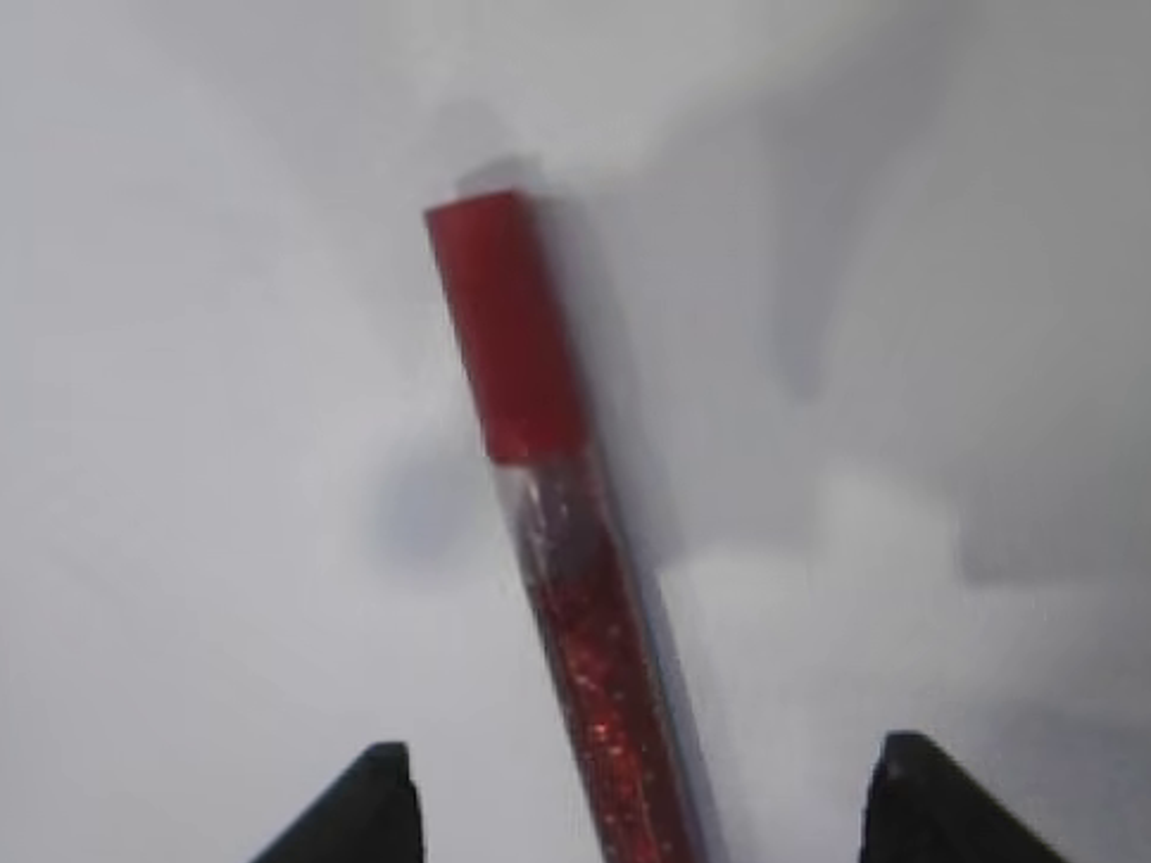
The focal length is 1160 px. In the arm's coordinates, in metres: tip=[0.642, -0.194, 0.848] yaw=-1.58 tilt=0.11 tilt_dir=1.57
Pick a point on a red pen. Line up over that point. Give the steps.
Red pen: at (502, 298)
Where the gripper would land: (664, 567)
Offset right in the image ≈ -0.019 m
Offset up in the image ≈ 0.040 m
Image right, in the arm's axes = (cos(yaw), sin(yaw)) = (cos(-1.58), sin(-1.58)) = (-0.009, -1.000)
Image up, in the arm's axes = (-sin(yaw), cos(yaw)) = (1.000, -0.009)
Move = offset right × image right + offset up × image up = -0.019 × (-0.009, -1.000) + 0.040 × (1.000, -0.009) = (0.040, 0.019) m
New position = tip + move = (0.642, -0.194) + (0.040, 0.019) = (0.682, -0.175) m
Length of the move = √(0.040² + 0.019²) = 0.044 m
Lined up to begin with (within 0.02 m)? 0.044 ≥ 0.02, so no
